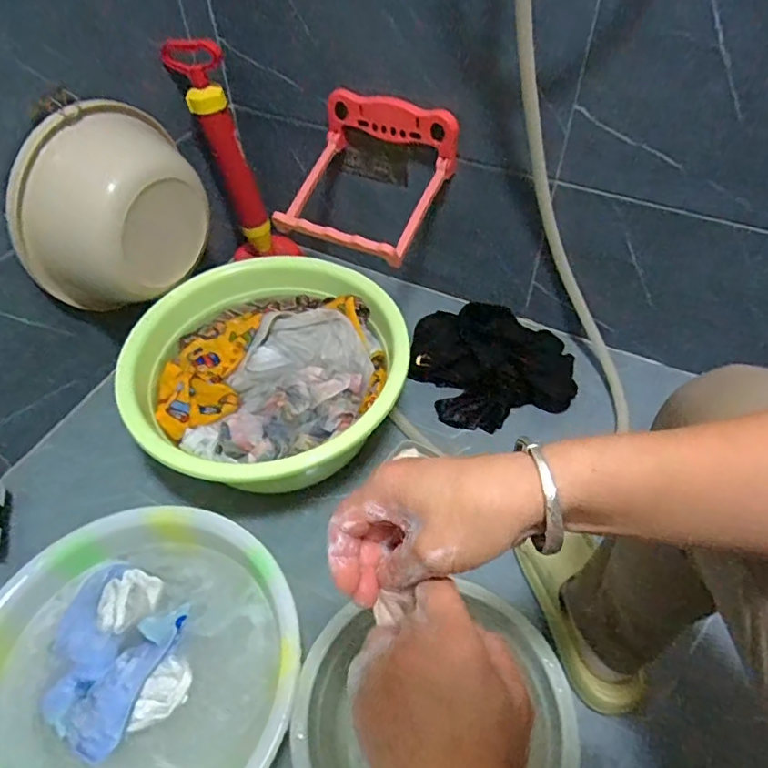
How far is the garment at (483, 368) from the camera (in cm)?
92.3
